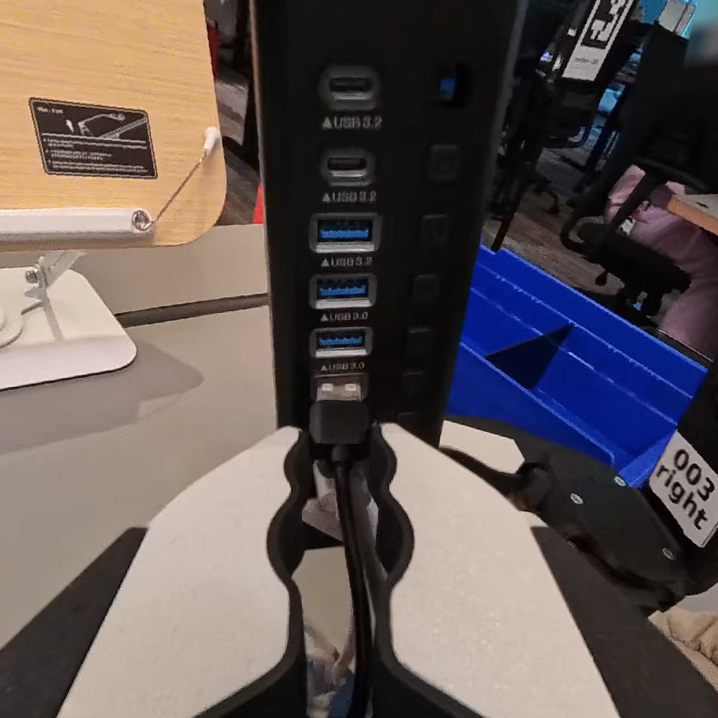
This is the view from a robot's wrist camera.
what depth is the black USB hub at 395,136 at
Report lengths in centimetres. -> The distance between the lens and the black USB hub at 395,136 is 12.6cm.
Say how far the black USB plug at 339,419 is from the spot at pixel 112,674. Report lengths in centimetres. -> The real-world distance between the black USB plug at 339,419 and the spot at pixel 112,674 is approximately 8.4cm.
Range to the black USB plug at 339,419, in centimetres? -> Relative to the camera, the black USB plug at 339,419 sits at a depth of 13.9cm.
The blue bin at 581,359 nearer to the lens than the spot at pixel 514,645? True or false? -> False.
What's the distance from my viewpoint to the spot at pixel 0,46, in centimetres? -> From the lens, the spot at pixel 0,46 is about 34.8cm away.
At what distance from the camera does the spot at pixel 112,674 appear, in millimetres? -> The camera is separated from the spot at pixel 112,674 by 62mm.
